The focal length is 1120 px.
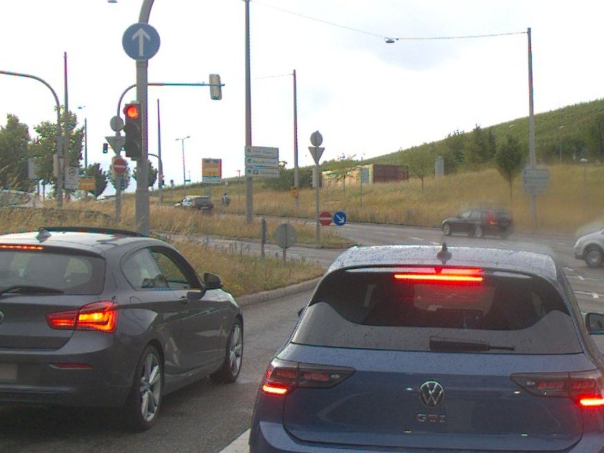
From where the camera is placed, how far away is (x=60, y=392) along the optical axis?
800cm

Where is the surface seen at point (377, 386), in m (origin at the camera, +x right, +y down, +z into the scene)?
(0.31, 0.64, 4.69)

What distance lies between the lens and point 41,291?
8222 mm

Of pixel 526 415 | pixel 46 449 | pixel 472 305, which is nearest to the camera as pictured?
pixel 526 415

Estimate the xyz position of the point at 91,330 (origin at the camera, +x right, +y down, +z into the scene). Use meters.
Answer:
(-1.47, 0.70, 8.16)

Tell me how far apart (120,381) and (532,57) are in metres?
61.5

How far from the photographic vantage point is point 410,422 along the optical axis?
468 centimetres

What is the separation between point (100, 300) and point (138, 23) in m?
10.8

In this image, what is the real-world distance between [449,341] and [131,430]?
13.4ft

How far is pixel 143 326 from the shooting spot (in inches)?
338

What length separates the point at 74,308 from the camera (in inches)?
321

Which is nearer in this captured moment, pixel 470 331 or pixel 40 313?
pixel 470 331

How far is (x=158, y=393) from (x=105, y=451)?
3.50ft

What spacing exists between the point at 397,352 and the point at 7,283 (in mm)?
4296

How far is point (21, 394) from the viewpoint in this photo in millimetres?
8081

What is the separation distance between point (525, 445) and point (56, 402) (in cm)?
435

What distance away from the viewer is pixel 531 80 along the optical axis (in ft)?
219

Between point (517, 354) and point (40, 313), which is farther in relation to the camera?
point (40, 313)

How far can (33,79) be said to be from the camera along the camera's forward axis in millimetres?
43427

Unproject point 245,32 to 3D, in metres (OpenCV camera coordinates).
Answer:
(-2.87, -9.63, 59.16)

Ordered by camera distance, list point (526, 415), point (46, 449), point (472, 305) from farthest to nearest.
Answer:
point (46, 449) → point (472, 305) → point (526, 415)

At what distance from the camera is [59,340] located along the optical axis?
812 cm
